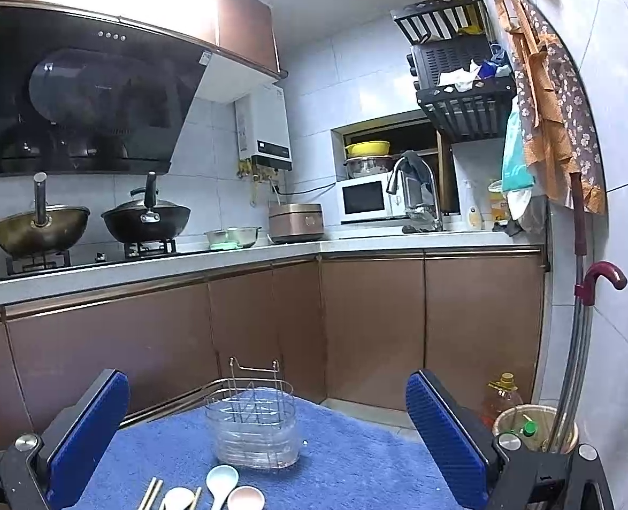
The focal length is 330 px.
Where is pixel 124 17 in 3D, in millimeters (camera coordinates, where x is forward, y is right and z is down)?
(771, -606, -848)

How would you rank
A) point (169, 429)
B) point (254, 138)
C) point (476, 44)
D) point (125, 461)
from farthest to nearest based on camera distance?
point (254, 138)
point (476, 44)
point (169, 429)
point (125, 461)

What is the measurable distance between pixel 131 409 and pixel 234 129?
1583 mm

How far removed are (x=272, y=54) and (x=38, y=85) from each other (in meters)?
1.143

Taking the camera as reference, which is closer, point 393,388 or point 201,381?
point 201,381

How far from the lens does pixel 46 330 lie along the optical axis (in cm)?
50.2

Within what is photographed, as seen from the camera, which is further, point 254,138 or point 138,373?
point 254,138

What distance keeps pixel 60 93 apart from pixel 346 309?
1.337 m

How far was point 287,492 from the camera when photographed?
1.268 ft

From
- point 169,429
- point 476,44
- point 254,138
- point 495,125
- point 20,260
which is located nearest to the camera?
point 169,429

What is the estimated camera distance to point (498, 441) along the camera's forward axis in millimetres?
69

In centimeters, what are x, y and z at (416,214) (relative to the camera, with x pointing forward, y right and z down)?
(161.5, 52.4, -21.1)

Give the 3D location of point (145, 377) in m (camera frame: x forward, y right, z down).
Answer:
(0.701, -0.414, 0.304)

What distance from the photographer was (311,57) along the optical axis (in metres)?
1.943

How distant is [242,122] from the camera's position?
1.749m

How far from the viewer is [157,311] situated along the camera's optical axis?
75.1 centimetres

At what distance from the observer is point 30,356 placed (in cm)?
46.2

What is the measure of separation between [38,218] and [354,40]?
77.42 inches

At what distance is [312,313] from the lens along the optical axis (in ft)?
4.393

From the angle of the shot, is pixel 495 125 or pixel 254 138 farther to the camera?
pixel 254 138

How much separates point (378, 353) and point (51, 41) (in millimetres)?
1656

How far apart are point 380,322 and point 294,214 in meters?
0.760

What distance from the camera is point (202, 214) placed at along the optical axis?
1.575 meters
